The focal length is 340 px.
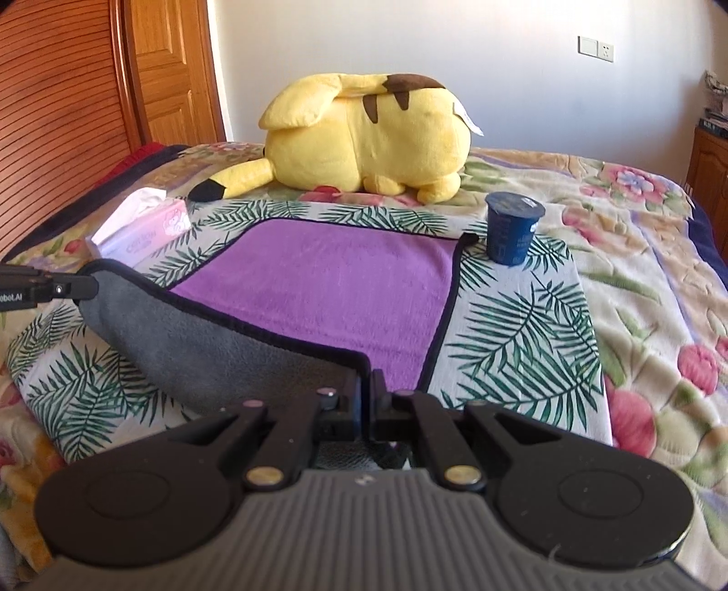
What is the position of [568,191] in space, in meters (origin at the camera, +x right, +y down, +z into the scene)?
(0.409, -0.218, 0.570)

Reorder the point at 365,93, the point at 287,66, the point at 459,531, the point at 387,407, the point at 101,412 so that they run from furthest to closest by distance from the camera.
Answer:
the point at 287,66 → the point at 365,93 → the point at 101,412 → the point at 387,407 → the point at 459,531

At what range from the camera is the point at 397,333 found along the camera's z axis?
0.28m

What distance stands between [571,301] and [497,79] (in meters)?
1.33

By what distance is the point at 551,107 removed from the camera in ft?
3.72

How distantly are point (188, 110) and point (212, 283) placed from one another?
5.377 feet

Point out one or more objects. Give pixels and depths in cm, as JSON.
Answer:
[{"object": "wooden door", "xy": [168, 73], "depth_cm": 117.9}]

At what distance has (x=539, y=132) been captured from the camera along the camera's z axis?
122.9cm

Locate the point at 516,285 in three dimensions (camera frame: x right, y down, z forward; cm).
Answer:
(15.8, -1.4, 32.9)

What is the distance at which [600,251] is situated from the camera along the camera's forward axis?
0.41m

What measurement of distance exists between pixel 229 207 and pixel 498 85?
1.29m

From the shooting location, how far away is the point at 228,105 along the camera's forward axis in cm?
164.1

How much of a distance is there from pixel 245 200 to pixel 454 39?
1255mm

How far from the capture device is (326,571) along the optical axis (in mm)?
35

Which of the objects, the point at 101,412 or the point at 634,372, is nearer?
the point at 101,412

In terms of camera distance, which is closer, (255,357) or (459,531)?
(459,531)

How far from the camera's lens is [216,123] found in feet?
5.32

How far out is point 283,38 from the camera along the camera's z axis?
4.266 ft
